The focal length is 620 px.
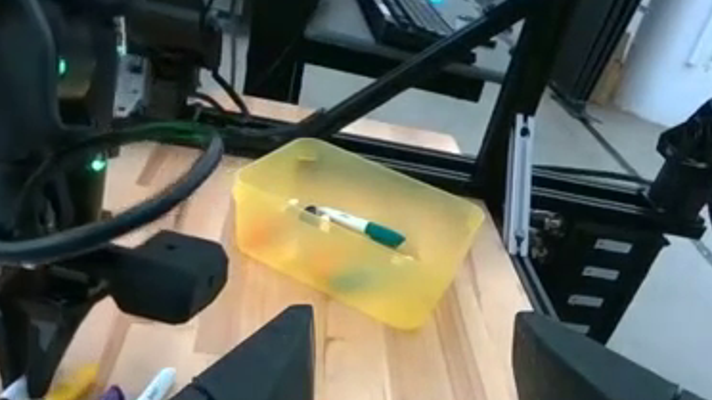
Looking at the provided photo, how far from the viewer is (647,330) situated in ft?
7.359

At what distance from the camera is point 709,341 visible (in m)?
2.257

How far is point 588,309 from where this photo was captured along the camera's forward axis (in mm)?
780

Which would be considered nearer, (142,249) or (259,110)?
(142,249)

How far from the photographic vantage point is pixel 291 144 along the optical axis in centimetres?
57.4

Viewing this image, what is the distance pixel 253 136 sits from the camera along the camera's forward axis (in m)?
0.667

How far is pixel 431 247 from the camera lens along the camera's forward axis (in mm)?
562

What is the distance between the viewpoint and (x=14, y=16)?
0.218m

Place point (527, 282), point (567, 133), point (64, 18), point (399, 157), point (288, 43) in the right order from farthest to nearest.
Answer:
point (567, 133) > point (288, 43) > point (399, 157) > point (527, 282) > point (64, 18)

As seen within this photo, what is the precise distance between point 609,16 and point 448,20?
294.9cm

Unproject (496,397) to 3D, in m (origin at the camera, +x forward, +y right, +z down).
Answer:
(0.431, 0.100, 0.140)

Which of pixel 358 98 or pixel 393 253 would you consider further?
pixel 358 98

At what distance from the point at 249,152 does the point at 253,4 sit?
0.400m

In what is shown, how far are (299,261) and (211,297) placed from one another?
0.556 ft

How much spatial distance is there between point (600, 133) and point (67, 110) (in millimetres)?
3770

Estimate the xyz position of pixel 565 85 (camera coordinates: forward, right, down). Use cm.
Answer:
(379.3, 127.9, -69.9)

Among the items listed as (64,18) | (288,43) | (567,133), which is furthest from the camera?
(567,133)

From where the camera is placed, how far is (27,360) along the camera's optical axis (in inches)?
12.76

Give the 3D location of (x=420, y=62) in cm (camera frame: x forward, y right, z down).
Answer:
(65.4, 6.7, -14.4)

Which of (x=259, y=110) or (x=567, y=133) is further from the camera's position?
(x=567, y=133)

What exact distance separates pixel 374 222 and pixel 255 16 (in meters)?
0.541

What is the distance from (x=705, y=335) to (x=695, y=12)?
7.619 ft

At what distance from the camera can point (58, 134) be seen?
9.49 inches
